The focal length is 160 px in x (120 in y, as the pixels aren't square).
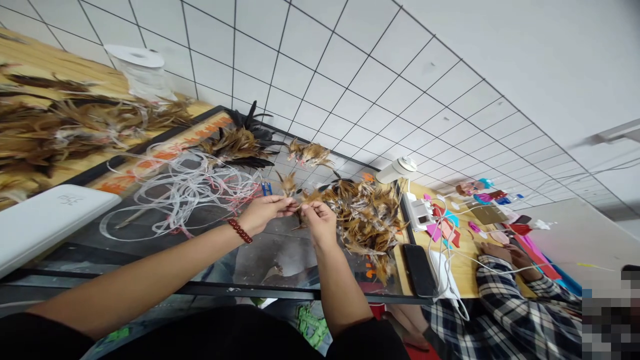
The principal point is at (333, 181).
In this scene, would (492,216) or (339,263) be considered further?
(492,216)

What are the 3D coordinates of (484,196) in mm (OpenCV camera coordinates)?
(772, 102, 808)

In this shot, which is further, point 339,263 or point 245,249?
point 245,249

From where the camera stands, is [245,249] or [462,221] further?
[245,249]

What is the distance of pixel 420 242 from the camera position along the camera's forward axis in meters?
0.543

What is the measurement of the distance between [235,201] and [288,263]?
2.847ft

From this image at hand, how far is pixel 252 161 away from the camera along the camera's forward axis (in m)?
0.391

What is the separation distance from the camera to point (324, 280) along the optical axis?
0.965 ft

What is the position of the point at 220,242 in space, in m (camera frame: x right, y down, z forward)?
(-0.175, 0.125, 0.246)

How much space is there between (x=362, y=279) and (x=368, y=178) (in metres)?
0.442

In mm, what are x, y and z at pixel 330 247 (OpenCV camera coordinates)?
(-6, 165, 299)

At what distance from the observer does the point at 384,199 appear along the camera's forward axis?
1.468 feet

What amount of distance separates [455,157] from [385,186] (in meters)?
0.342

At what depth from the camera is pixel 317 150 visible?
1.823 feet

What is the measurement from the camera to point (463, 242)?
0.708 meters

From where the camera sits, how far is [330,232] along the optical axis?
1.023 ft

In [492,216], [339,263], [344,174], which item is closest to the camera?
[339,263]

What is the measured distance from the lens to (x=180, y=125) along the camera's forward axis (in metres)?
0.401

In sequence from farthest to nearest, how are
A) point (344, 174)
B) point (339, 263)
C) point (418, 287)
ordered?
point (344, 174)
point (418, 287)
point (339, 263)

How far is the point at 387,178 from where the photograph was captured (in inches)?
26.57

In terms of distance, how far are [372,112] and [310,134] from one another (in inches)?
9.47

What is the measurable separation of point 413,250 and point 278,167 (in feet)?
2.414

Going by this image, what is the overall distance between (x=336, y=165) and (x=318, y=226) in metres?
0.509
